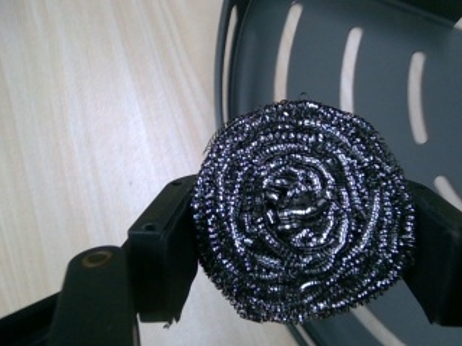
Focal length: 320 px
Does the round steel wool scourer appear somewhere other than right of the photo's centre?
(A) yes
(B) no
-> B
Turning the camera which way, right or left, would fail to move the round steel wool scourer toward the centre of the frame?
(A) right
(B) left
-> B
